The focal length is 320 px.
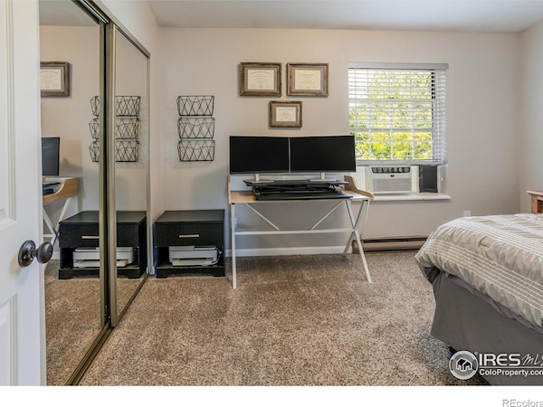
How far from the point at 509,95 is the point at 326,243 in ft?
8.43

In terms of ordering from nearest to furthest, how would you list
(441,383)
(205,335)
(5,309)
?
(5,309)
(441,383)
(205,335)

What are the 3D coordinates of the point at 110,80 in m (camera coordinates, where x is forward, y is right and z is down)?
(1.89, -0.94, -0.72)

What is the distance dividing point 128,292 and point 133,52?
1725 millimetres

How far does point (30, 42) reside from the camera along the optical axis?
2.71 ft

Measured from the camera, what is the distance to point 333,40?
10.9ft

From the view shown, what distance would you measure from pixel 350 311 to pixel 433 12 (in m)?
2.78

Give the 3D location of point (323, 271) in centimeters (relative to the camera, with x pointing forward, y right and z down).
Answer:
(292, 47, 62)

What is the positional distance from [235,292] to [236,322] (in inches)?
18.8

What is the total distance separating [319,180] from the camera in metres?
3.09

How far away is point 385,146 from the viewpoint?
140 inches

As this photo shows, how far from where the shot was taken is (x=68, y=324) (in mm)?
1503

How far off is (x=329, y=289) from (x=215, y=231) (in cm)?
106

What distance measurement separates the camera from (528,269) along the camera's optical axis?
114cm

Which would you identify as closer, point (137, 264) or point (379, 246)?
point (137, 264)

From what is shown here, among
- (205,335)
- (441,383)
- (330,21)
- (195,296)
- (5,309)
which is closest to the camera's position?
(5,309)

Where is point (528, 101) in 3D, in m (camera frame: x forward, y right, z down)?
(3.41, 2.71, -1.07)

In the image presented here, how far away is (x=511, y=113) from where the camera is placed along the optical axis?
3527 mm

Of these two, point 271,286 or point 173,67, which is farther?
point 173,67

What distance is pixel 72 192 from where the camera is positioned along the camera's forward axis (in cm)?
152

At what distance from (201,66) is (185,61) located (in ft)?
0.51

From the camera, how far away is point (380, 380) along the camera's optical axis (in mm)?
1467

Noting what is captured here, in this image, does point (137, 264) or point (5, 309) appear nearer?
point (5, 309)
